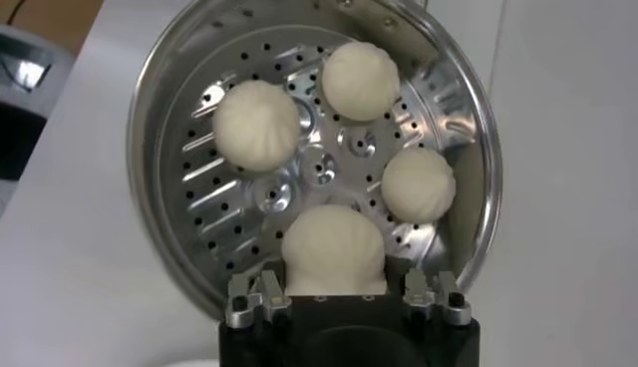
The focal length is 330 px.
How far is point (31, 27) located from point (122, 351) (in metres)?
1.19

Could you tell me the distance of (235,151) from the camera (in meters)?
0.26

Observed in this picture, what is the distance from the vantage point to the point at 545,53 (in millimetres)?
626

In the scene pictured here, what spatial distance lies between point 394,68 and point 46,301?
1.451 feet

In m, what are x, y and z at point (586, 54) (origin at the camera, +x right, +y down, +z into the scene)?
(0.533, -0.271, 0.654)

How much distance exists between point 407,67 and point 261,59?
0.485 ft

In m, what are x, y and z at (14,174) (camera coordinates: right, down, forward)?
(-0.677, -0.034, 0.717)

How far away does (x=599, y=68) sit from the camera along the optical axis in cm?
65.8

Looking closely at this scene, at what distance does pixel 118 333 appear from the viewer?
37.3 cm

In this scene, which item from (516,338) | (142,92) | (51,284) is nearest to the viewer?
(142,92)

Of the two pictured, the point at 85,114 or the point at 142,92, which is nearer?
the point at 142,92

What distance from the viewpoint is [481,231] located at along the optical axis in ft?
0.92

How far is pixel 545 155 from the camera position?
0.59m

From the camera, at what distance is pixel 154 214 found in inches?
8.13

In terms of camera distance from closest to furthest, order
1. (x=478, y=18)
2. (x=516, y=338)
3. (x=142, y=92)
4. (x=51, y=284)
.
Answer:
(x=142, y=92) → (x=51, y=284) → (x=516, y=338) → (x=478, y=18)

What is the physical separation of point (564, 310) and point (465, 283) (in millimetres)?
444

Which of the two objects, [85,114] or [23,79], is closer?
[85,114]

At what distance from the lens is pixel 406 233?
1.071ft

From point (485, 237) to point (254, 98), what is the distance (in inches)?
8.75

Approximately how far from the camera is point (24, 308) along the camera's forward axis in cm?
35.2

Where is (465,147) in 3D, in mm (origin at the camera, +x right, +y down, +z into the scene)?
(138, -41, 315)

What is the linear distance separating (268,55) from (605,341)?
2.394 feet

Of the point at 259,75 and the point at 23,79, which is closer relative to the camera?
the point at 259,75
